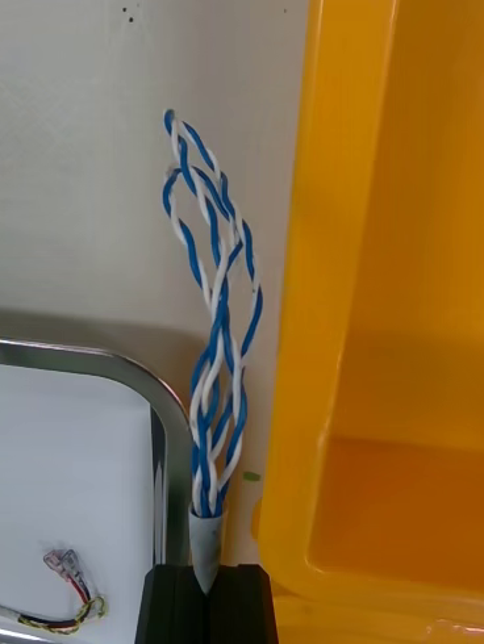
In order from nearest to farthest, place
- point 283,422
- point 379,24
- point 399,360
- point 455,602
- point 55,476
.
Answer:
1. point 379,24
2. point 283,422
3. point 455,602
4. point 399,360
5. point 55,476

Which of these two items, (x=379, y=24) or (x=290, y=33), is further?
(x=290, y=33)

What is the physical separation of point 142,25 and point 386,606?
0.672 ft

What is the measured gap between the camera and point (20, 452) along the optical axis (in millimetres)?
244

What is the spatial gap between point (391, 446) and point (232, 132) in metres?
0.14

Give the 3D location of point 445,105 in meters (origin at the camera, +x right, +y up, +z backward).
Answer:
(0.064, 0.068, -0.167)

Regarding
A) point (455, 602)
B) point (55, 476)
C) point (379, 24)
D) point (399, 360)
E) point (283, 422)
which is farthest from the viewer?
point (55, 476)

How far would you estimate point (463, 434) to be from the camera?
21.7 cm

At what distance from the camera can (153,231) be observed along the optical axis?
194 mm

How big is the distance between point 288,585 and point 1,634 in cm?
24.3

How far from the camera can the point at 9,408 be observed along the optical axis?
0.761 ft

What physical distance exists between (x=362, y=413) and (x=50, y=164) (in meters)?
0.16

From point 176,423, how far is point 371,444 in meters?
0.09

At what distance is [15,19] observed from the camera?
6.56 inches

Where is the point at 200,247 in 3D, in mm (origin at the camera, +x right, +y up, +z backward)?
(-16, 28, -195)

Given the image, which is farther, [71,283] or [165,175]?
[71,283]

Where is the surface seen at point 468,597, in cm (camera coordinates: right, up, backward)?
(7.2, -8.7, -16.6)

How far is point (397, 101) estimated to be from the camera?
0.549ft

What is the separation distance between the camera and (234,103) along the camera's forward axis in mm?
172

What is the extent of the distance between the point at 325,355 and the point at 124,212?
100 mm

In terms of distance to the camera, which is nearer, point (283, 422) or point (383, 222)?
point (283, 422)

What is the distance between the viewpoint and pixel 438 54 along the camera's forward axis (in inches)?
6.33

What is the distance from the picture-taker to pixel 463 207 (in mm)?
179
